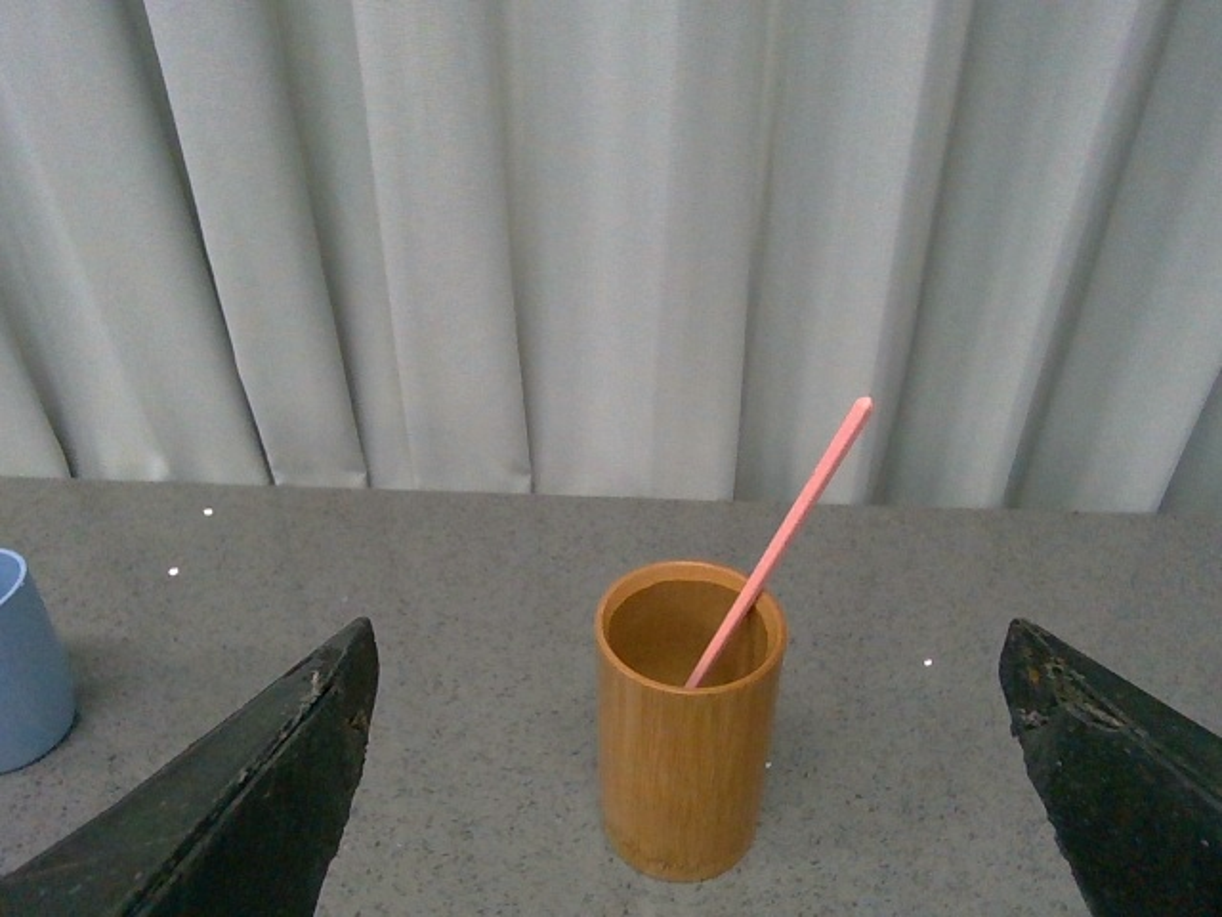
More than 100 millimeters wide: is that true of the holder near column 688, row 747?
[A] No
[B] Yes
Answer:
A
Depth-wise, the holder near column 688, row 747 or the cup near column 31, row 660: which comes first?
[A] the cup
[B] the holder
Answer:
B
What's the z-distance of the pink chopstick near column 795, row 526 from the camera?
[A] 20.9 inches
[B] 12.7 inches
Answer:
B
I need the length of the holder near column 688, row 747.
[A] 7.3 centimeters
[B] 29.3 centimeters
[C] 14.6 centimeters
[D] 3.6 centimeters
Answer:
C
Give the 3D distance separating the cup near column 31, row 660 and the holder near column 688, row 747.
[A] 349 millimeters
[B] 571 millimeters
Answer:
A
